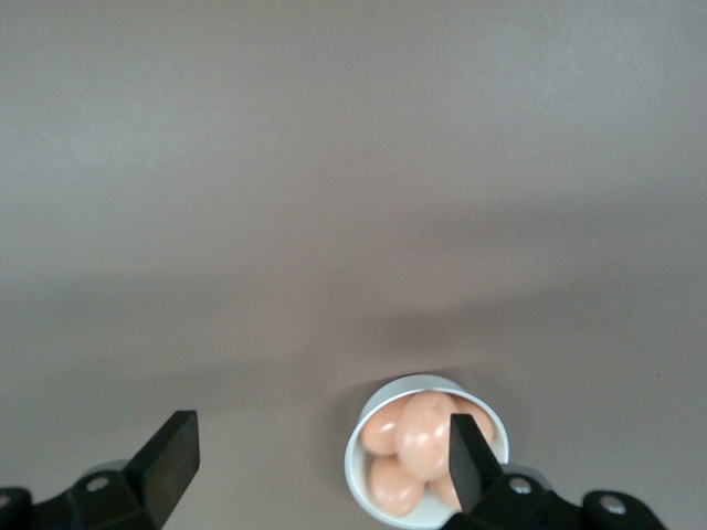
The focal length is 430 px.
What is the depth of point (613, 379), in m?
0.353
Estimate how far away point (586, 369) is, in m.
0.350
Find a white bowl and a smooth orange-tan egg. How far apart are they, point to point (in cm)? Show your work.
White bowl: at (431, 513), depth ≈ 34.0 cm
Smooth orange-tan egg: at (396, 490), depth ≈ 31.9 cm
Difference across the image ≈ 4.3 cm
Depth difference = 34.0 - 31.9 = 2.1 cm
Straight-line distance = sqrt(difference across the image^2 + depth difference^2) = sqrt(4.3^2 + 2.1^2) = 4.8 cm
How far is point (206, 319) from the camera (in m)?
0.330
